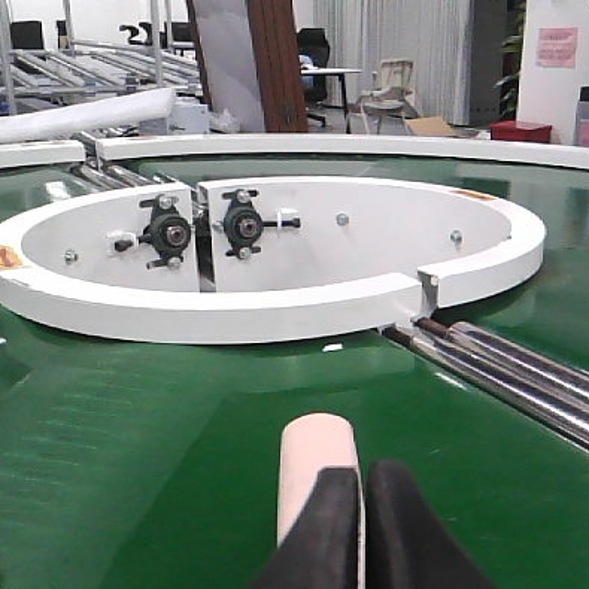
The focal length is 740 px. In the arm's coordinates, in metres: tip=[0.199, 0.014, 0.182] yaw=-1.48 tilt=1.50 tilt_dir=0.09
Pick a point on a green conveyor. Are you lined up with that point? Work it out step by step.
Green conveyor: pixel (114, 465)
Where the gripper would land if lowered vertically: below the picture
Offset right in the picture ~ -0.144 m
Offset up in the picture ~ 0.285 m
Picture right, in the arm's axes = (cos(yaw), sin(yaw)) = (cos(-1.48), sin(-1.48)) = (0.091, -0.996)
Picture up, in the arm's axes = (-sin(yaw), cos(yaw)) = (0.996, 0.091)
Move = offset right * picture right + offset up * picture up = -0.144 * (0.091, -0.996) + 0.285 * (0.996, 0.091) = (0.271, 0.169) m
New position = tip + move = (0.199, 0.014) + (0.271, 0.169) = (0.470, 0.183) m
Length of the move = sqrt(0.271**2 + 0.169**2) = 0.319 m
Lined up (within 0.02 m)? 0.319 >= 0.02, so no
